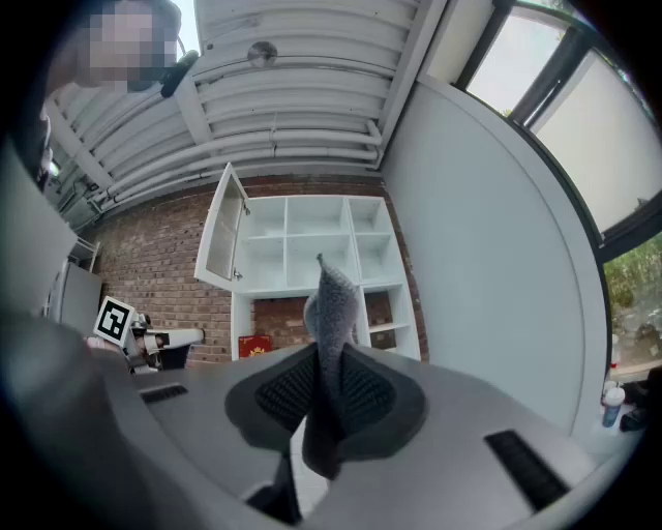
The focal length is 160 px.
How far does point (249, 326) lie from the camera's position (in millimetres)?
882

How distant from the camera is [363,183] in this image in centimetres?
159.3

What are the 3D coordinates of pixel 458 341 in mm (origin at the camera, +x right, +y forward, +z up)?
(806, 780, -487)

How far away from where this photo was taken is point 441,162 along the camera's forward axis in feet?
2.72

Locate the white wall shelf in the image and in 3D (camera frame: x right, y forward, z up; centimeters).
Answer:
(311, 249), at (-14.8, 108.6, 10.6)

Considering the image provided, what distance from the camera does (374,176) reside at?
1.67 metres

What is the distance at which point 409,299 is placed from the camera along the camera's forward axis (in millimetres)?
850

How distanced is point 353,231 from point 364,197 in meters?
0.33

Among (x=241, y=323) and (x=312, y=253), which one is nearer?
(x=241, y=323)

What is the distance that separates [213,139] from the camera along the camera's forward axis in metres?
1.07

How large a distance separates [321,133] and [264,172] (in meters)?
0.73

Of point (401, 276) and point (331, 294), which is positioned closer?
point (331, 294)

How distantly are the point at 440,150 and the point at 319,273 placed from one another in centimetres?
123.2

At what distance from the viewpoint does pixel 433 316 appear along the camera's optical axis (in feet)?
3.36

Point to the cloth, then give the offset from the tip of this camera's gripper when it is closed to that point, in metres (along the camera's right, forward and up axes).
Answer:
(331,301), offset (0.006, -0.008, 0.029)

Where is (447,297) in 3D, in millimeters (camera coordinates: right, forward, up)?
(773, 905, -220)

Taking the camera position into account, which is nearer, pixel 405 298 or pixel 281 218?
pixel 405 298

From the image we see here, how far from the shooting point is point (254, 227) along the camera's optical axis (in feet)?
3.51

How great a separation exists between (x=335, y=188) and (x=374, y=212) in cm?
56.0
